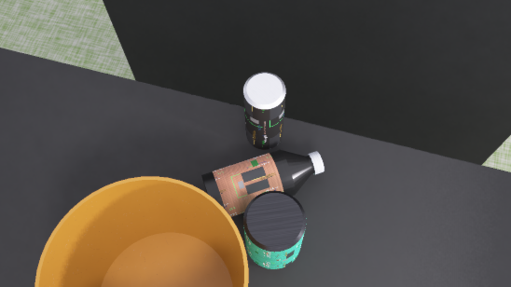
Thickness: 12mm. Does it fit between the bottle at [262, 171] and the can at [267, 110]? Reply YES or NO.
YES
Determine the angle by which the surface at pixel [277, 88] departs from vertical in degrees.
88°
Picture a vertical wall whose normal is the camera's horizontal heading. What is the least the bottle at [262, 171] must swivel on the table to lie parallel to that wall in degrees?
19°
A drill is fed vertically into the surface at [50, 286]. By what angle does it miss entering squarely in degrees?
86°
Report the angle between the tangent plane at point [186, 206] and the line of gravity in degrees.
7°
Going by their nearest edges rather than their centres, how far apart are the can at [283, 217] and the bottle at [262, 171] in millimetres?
7mm
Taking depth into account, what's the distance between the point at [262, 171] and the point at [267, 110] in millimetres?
84mm
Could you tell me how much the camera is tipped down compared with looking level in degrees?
66°
